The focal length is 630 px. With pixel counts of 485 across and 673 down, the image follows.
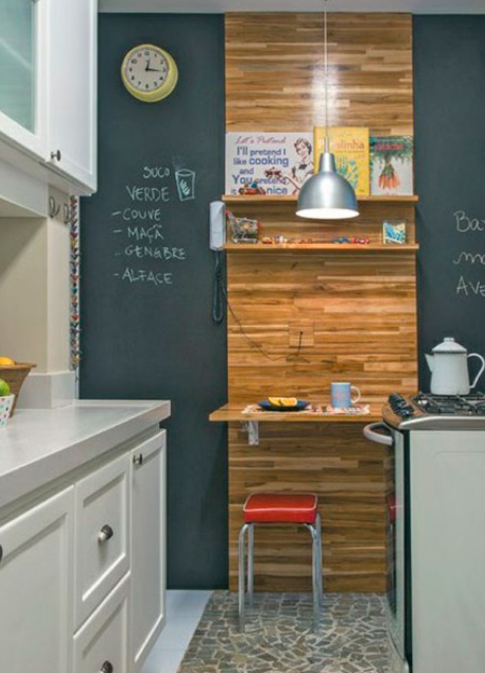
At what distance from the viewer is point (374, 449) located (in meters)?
2.96

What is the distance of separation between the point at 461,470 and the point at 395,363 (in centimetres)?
135

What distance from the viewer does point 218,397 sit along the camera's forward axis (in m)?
3.06

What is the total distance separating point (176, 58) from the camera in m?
3.10

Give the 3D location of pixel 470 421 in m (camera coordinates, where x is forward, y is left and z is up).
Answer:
(1.65, -0.61, -0.23)

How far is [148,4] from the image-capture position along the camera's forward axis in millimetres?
3009

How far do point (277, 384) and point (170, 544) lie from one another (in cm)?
93

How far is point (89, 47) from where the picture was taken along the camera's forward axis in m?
2.34

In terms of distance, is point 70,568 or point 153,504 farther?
point 153,504

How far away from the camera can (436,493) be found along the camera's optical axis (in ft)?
5.42

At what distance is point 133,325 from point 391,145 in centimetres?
152

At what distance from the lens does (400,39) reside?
2993mm

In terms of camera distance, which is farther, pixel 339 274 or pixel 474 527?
pixel 339 274

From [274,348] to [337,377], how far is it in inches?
13.3

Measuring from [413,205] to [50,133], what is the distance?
1728 millimetres

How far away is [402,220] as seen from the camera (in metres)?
2.97

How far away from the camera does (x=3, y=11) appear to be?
68.1 inches

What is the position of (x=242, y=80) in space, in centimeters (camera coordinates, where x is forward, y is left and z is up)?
(305, 0, 124)

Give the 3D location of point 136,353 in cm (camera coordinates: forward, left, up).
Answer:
(309, 52, -8)

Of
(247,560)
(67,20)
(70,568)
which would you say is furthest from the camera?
(247,560)

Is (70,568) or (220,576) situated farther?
(220,576)

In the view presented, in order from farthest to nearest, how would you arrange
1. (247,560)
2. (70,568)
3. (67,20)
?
(247,560)
(67,20)
(70,568)

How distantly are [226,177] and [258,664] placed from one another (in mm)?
2115
